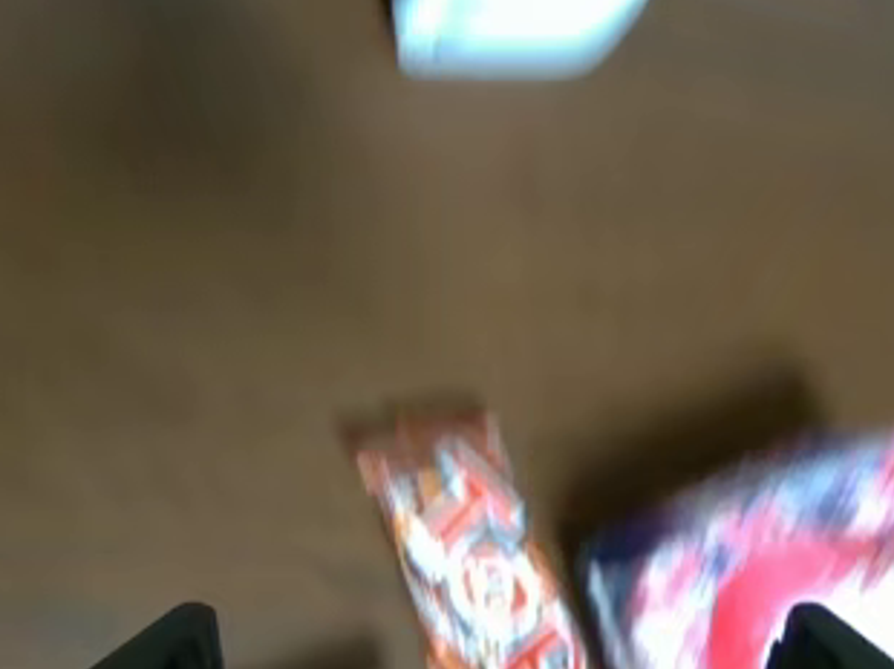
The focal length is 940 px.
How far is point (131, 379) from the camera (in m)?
0.270
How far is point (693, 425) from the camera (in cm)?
35.1
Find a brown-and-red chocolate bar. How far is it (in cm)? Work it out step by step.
Location: (509, 658)
Endpoints: (432, 656), (565, 609)
Size in the image = sqrt((565 - 432)**2 + (656 - 609)**2) = 141 px
Real size ~ 4.3 cm
Depth = focal length * real size / size in the image = 940 * 4.3 / 141 = 28.7 cm
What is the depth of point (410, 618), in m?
0.291
